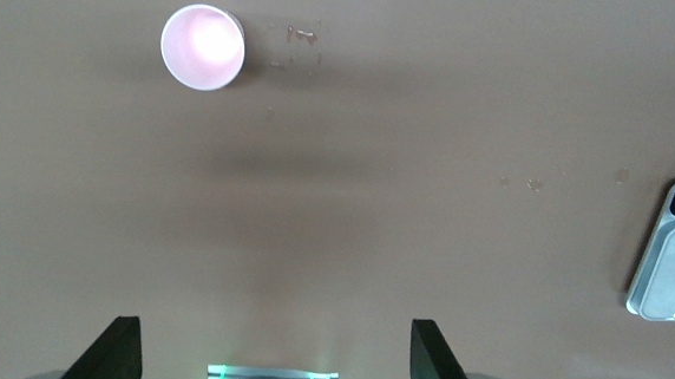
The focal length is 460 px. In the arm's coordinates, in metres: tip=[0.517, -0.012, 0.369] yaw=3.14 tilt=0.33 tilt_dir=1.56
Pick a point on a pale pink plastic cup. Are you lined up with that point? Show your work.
Pale pink plastic cup: at (202, 36)
Spot straight below the gripper: (296, 75)
Error right in the image ~ -0.099 m
Error up in the image ~ 0.047 m
Image right, in the arm's axes = (cos(yaw), sin(yaw)) = (cos(3.14), sin(3.14)) = (-1.000, 0.002)
Image up, in the arm's axes = (-sin(yaw), cos(yaw)) = (-0.002, -1.000)
Move = error right * image right + error up * image up = -0.099 * (-1.000, 0.002) + 0.047 * (-0.002, -1.000) = (0.099, -0.047) m
New position = tip + move = (0.517, -0.012) + (0.099, -0.047) = (0.616, -0.059) m
Length of the move = sqrt(0.099**2 + (-0.047)**2) = 0.110 m
Lined up (within 0.02 m)? 0.110 >= 0.02, so no
